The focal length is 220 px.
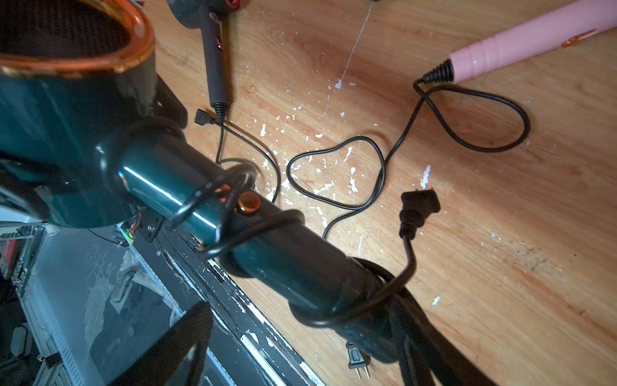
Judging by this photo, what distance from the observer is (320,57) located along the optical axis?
340mm

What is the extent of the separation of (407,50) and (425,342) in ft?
1.08

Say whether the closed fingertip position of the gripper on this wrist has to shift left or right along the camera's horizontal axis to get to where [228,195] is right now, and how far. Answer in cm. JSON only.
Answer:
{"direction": "left", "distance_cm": 3.2}

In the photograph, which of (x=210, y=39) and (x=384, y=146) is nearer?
(x=384, y=146)

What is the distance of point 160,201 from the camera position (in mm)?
93

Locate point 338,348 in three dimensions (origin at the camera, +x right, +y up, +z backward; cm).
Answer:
(5.1, -20.5, -29.7)

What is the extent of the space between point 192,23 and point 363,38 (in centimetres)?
32.6

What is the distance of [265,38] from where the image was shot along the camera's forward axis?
0.38 metres

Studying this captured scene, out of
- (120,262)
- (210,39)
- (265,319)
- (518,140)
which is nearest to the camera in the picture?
(518,140)

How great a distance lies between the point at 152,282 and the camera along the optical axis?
0.45 metres

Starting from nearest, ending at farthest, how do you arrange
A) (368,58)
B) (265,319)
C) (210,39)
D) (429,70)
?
(429,70) < (368,58) < (265,319) < (210,39)

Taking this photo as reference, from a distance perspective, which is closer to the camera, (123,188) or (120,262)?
(123,188)

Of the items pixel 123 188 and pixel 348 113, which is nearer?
pixel 123 188

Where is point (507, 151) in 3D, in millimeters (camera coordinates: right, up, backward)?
(234, 38, -244)

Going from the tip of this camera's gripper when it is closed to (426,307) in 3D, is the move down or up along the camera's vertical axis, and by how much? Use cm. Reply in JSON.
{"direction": "down", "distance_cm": 8.4}

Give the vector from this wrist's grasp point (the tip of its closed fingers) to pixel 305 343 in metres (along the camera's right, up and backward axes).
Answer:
(0.004, -0.161, -0.222)

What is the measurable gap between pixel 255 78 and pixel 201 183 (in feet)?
1.13

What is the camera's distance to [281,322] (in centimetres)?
33.3

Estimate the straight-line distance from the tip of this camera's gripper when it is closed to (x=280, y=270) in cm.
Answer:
2.1

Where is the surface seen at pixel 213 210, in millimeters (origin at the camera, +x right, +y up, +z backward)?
(-37, -9, -90)

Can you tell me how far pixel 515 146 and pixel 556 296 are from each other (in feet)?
0.49

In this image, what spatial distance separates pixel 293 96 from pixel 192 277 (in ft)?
1.18

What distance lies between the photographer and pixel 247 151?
0.38 meters

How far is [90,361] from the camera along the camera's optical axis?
507 millimetres

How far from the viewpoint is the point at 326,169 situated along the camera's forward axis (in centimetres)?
32.4

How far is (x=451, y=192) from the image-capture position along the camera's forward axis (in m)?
0.26

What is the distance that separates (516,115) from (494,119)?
0.067 ft
